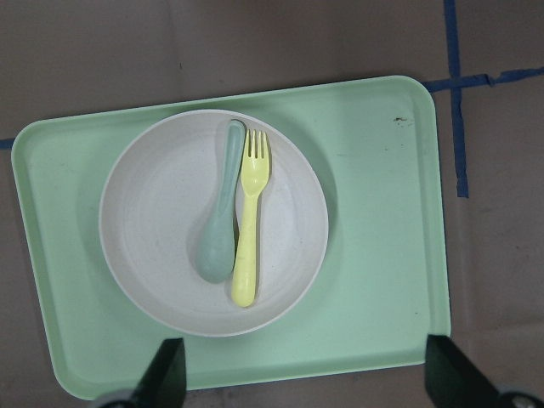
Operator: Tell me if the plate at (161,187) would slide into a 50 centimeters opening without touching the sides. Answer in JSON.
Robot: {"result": true}
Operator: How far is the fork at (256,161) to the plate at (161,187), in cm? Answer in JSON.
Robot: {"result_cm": 8.9}
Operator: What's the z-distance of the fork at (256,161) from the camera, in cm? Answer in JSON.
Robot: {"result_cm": 34.4}
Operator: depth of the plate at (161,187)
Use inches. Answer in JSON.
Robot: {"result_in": 14.0}
